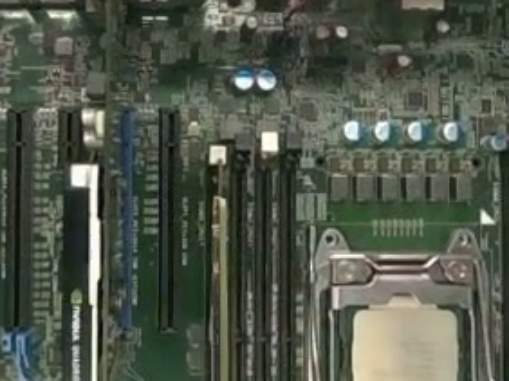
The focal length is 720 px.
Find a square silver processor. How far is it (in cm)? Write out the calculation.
Location: (401, 374)
Endpoints: (307, 348), (487, 342)
Size in the image = sqrt((487 - 307)**2 + (348 - 342)**2) = 180 px
Real size ~ 7.5 cm
Depth = focal length * real size / size in the image = 720 * 7.5 / 180 = 30.0 cm
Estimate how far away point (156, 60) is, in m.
0.301
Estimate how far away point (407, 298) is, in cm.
29.2
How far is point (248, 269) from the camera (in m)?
0.295
